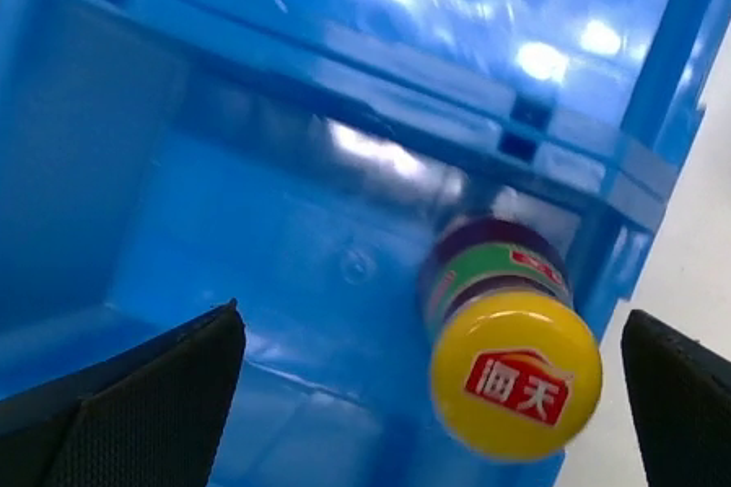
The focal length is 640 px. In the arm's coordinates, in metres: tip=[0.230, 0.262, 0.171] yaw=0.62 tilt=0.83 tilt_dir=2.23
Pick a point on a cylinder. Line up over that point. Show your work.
Cylinder: pixel (516, 362)
Going straight down, the gripper lands at: (430, 324)
Offset right in the image ≈ 0.019 m
Offset up in the image ≈ -0.001 m
Image right, in the arm's axes = (cos(yaw), sin(yaw)) = (cos(0.62), sin(0.62)) = (0.814, 0.581)
Image up, in the arm's axes = (-sin(yaw), cos(yaw)) = (-0.581, 0.814)
Move = offset right × image right + offset up × image up = 0.019 × (0.814, 0.581) + (-0.001) × (-0.581, 0.814) = (0.016, 0.010) m
Goal = tip + move = (0.230, 0.262) + (0.016, 0.010) = (0.246, 0.272) m
Distance to move = √(0.016² + 0.010²) = 0.019 m
Lined up before the move (within 0.02 m)? 0.019 < 0.02, so yes
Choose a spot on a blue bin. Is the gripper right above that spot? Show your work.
Blue bin: pixel (264, 65)
Going straight down, the gripper lands at: (430, 324)
Offset right in the image ≈ -0.056 m
Offset up in the image ≈ 0.071 m
Image right, in the arm's axes = (cos(yaw), sin(yaw)) = (cos(0.62), sin(0.62)) = (0.814, 0.581)
Image up, in the arm's axes = (-sin(yaw), cos(yaw)) = (-0.581, 0.814)
Move = offset right × image right + offset up × image up = -0.056 × (0.814, 0.581) + 0.071 × (-0.581, 0.814) = (-0.087, 0.025) m
Goal = tip + move = (0.230, 0.262) + (-0.087, 0.025) = (0.143, 0.287) m
Distance to move = √((-0.087)² + 0.025²) = 0.091 m
Lined up (within 0.02 m)? 0.091 ≥ 0.02, so no
